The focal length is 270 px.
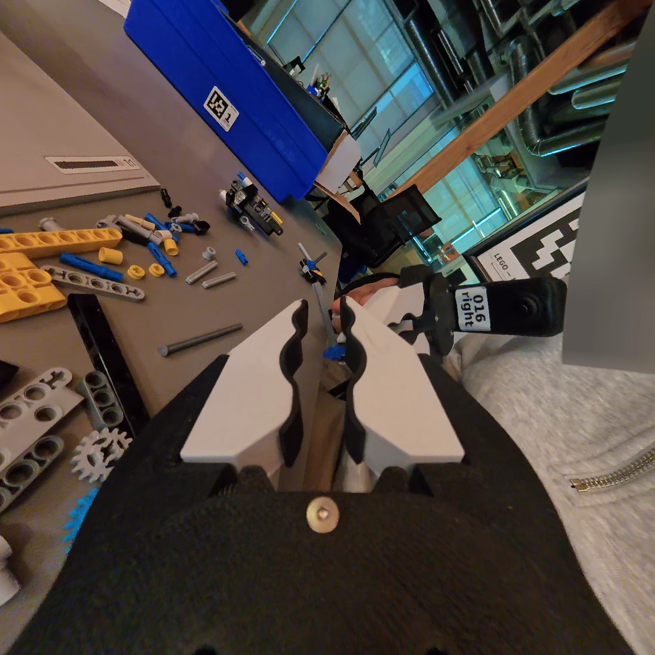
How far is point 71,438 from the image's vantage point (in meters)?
0.097

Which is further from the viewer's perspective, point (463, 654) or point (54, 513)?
point (54, 513)

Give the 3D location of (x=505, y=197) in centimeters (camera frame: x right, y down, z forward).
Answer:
(321.4, -235.6, 497.5)

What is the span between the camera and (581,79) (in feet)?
7.005

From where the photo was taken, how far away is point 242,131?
38.0 cm

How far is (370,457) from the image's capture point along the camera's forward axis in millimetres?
72

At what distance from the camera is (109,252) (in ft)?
0.464

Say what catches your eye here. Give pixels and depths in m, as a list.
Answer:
- grey table (248, 301): 0.224 m
- blue bin (230, 88): 0.353 m
- small black assembly (253, 207): 0.298 m
- long black beam (102, 347): 0.113 m
- pale gear (99, 453): 0.094 m
- thin grey axle (320, 297): 0.296 m

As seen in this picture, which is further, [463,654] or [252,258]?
[252,258]

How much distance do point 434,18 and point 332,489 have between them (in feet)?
22.471

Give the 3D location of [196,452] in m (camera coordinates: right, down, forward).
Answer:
(-0.031, 0.029, 0.064)

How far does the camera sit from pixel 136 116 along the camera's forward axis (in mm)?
250

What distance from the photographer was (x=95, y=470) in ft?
0.302

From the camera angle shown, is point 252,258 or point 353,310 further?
point 252,258

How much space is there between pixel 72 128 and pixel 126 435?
0.655 ft

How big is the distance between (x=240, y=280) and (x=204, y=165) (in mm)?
166

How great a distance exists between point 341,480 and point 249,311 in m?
0.142

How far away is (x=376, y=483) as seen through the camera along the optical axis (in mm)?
59
